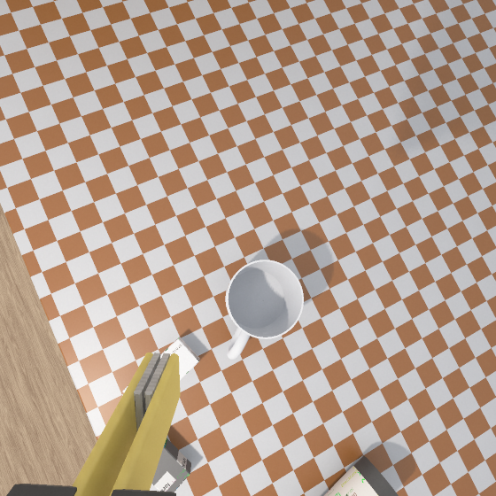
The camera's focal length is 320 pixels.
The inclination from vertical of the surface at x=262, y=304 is 90°.
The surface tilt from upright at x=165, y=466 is 90°.
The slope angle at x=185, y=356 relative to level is 1°.
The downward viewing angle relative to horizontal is 78°.
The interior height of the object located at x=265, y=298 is 0.059 meters.
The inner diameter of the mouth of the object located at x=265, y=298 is 0.070 meters.
